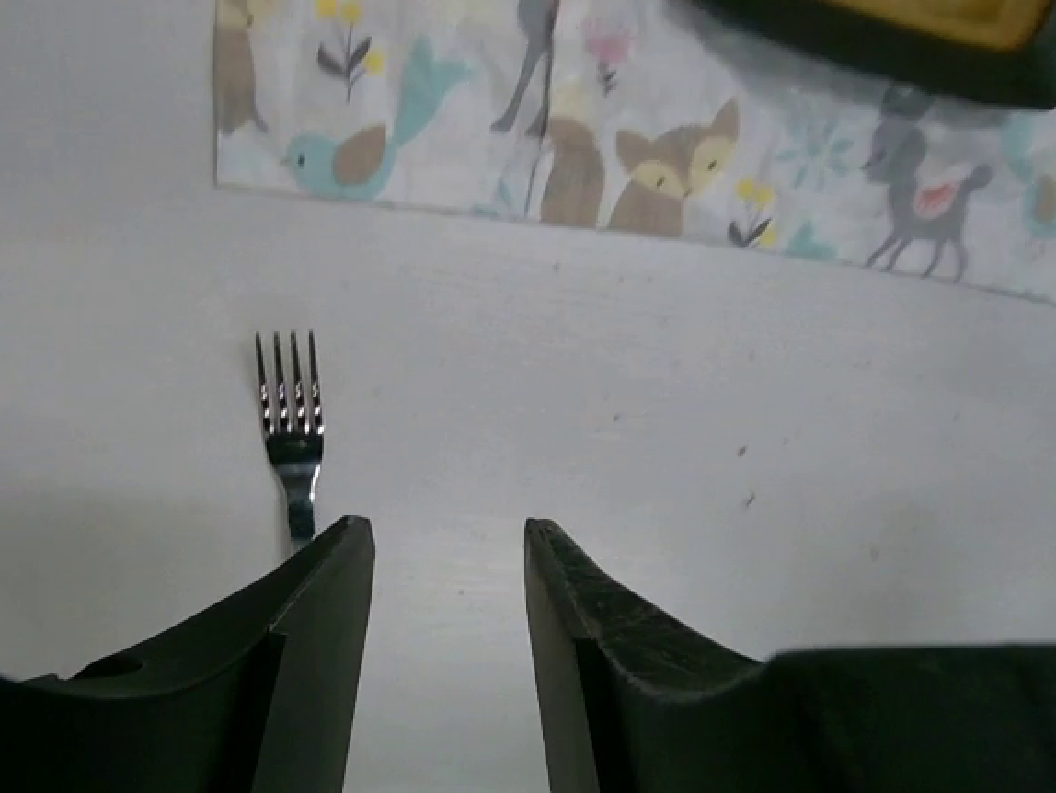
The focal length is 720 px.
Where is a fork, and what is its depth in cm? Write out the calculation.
Position in the image: (293, 424)
Edge pixels: (265, 444), (322, 439)
Apparent size = sqrt((322 - 265)**2 + (444 - 439)**2) = 57 px
Actual size ~ 2.3 cm
Depth = focal length * actual size / apparent size = 720 * 2.3 / 57 = 29.1 cm
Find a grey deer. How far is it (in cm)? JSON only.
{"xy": [928, 210], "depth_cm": 34.1}
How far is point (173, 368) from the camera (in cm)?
27.9
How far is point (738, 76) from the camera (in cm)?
30.1
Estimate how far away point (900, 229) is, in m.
0.34
